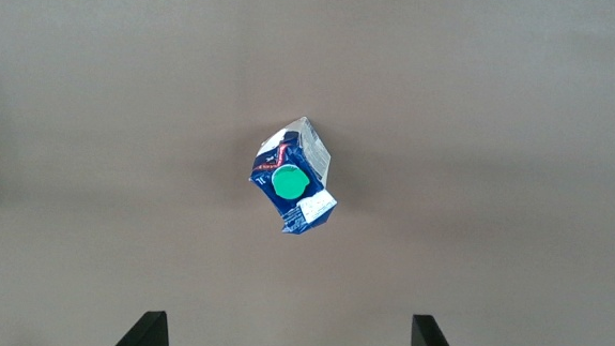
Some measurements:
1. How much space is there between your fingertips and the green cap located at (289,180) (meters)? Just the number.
0.23
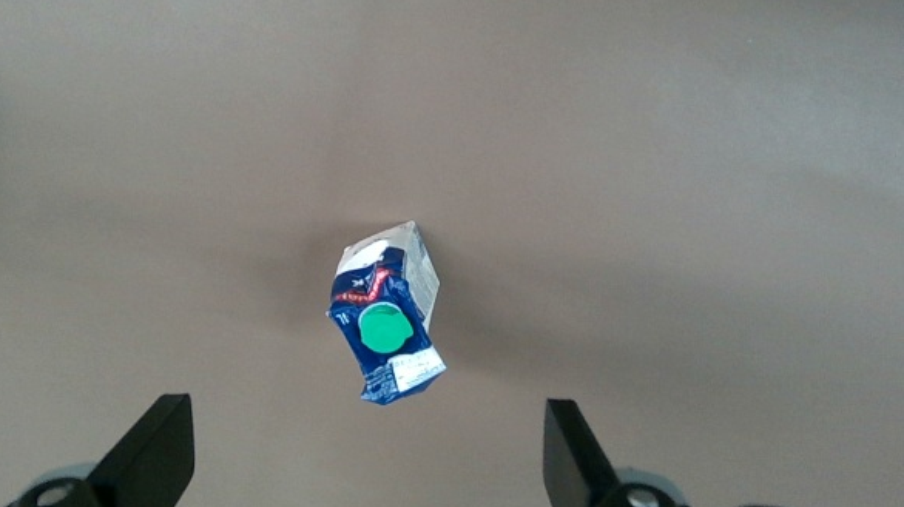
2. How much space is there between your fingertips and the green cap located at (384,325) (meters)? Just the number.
0.23
